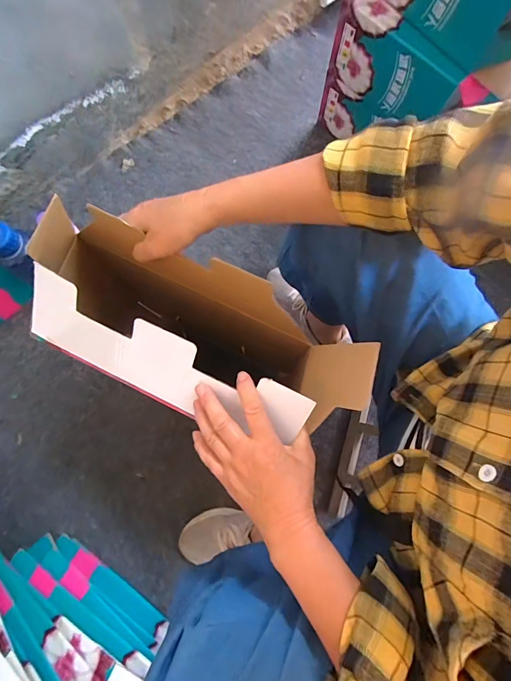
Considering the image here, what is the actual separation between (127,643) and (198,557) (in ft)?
0.508

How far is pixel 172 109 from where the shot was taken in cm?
92.9

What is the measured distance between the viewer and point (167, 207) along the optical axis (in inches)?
13.57

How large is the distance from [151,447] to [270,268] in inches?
18.49

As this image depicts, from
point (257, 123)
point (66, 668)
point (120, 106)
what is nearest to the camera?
point (66, 668)

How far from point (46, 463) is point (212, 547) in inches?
15.65

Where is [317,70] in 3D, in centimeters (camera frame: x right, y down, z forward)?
(16.6, -72.7, 97.3)

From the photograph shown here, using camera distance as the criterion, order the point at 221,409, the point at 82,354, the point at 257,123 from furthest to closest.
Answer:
the point at 257,123
the point at 82,354
the point at 221,409

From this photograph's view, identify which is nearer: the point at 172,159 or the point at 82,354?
the point at 82,354

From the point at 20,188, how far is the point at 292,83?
73.7cm

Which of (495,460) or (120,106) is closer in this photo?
(495,460)

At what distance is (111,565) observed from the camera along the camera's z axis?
71.4 centimetres

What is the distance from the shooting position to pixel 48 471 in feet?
2.503

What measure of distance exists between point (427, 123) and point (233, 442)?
31.5cm

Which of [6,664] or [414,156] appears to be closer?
[414,156]

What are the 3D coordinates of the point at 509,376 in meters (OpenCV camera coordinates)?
(0.182, 0.026, 0.259)

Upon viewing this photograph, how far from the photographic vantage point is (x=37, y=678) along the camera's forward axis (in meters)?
0.447

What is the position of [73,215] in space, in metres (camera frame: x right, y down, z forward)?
(-0.447, -0.307, 0.885)

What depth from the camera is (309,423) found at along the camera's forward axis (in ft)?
1.249

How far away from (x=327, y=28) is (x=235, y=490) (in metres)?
1.211

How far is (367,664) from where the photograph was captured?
0.267m

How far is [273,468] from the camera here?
1.108 feet

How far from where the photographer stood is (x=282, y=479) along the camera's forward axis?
0.338 meters
